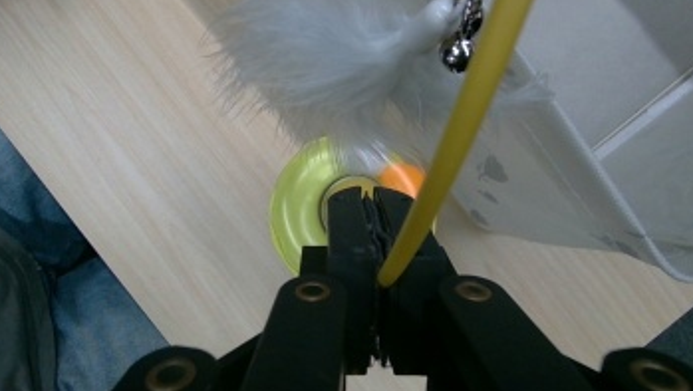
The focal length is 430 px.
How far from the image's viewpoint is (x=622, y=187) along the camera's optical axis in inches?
12.19

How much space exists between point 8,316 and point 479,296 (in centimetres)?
43.1

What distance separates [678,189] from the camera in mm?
257

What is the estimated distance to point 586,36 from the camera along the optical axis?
38.3 centimetres

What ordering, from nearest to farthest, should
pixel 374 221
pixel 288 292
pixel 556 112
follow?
1. pixel 288 292
2. pixel 374 221
3. pixel 556 112

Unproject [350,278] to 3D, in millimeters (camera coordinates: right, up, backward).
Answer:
(1, -16, -83)

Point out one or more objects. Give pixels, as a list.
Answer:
- small silver bell (455,50)
- thin yellow wand (463,108)

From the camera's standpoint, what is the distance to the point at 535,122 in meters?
0.194

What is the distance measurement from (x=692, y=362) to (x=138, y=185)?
1262 millimetres

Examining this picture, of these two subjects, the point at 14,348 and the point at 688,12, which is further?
the point at 688,12

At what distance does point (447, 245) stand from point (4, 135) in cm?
41.3

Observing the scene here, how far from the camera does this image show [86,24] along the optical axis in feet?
1.201

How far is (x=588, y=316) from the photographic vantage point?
38.2 cm

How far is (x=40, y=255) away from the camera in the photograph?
43.6cm

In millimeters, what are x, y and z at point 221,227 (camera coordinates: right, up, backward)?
(-108, -27, -367)

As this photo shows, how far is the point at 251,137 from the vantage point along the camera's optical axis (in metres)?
0.369

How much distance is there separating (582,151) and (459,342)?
0.148 m
